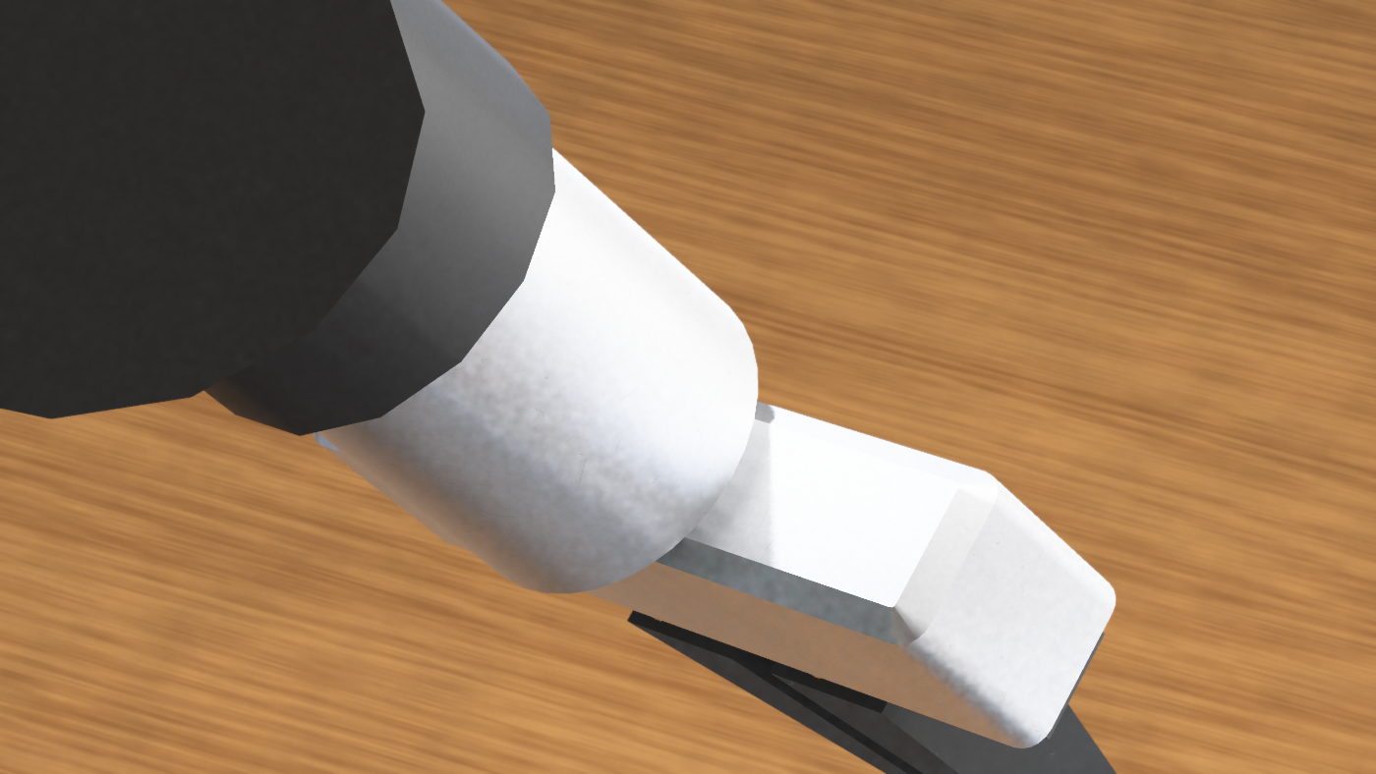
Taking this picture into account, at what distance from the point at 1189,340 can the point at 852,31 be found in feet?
1.24

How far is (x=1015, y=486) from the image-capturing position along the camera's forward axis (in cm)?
281.4

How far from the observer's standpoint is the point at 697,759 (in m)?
2.63

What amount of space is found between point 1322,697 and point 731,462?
2039 mm

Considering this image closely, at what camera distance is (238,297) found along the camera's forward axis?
23.24 inches

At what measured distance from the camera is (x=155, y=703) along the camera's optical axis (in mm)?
2653

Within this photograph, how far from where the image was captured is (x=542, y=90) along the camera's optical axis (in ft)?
10.22

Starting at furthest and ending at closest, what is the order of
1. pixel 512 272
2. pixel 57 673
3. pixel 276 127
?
pixel 57 673
pixel 512 272
pixel 276 127

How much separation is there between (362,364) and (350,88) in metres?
0.06

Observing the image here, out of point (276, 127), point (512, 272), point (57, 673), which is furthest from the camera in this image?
point (57, 673)

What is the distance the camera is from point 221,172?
57.8 cm

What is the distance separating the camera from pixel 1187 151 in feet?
10.10

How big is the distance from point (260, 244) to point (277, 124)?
0.70 inches

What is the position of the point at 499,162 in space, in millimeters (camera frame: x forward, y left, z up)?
(628, 25, 29)

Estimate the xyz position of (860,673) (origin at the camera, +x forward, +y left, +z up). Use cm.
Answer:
(68.4, -2.5, -4.1)

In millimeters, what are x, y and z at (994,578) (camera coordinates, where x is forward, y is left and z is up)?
(659, -42, -26)

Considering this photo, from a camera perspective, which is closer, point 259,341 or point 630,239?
point 259,341

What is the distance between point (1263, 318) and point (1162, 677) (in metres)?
0.34

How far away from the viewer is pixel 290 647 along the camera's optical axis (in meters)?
2.69

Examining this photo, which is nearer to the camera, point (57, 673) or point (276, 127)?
point (276, 127)

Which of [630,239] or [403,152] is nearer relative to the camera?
[403,152]

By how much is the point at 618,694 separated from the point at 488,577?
0.12m

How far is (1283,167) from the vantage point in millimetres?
3067
